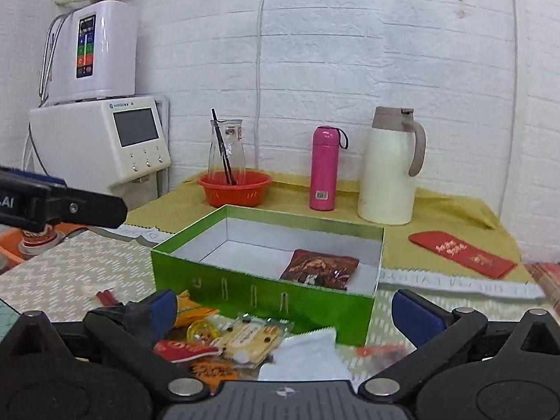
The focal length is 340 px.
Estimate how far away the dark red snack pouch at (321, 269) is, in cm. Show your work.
True span ≈ 9.9 cm
Edge pixels: (288, 264), (352, 274)
Span in pixels = sqrt((352 - 288)^2 + (274 - 264)^2) = 65 px
Depth = focal length * true span / span in pixels = 340 * 9.9 / 65 = 51.8 cm
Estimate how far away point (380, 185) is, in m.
0.71
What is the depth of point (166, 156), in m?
0.95
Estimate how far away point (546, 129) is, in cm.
64.3
